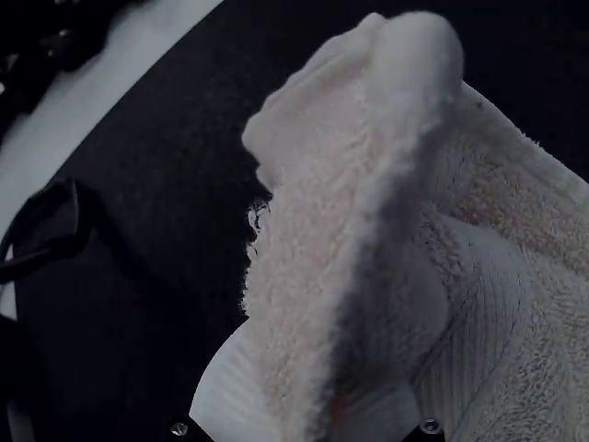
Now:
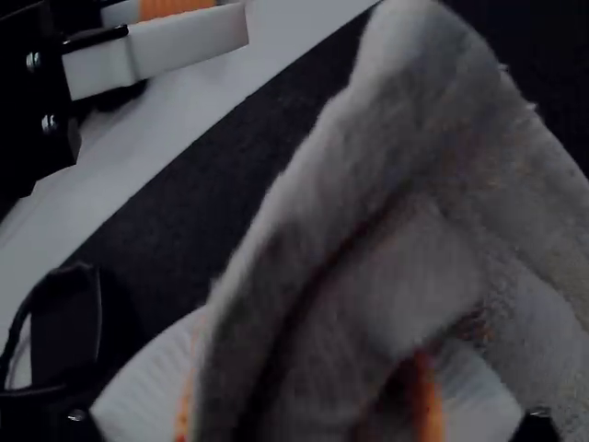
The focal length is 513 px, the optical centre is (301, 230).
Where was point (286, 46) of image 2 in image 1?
out of view
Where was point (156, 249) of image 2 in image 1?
[123, 152]
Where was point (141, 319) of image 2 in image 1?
[112, 209]
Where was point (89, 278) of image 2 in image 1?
[67, 187]
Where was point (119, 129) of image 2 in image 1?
[83, 82]
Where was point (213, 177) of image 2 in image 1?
[169, 88]
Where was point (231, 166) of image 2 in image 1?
[183, 76]
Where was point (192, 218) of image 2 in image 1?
[153, 121]
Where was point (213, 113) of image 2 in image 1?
[165, 50]
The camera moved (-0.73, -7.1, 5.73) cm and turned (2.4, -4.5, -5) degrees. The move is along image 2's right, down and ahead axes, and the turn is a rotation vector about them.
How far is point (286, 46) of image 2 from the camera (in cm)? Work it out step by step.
In image 1: out of view, so can't triangulate
Estimated depth ≈ 41.9 cm
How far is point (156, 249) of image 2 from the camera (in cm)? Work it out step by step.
In image 1: (123, 152)
Lens distortion: too large to triangulate
Estimated depth ≈ 34.4 cm
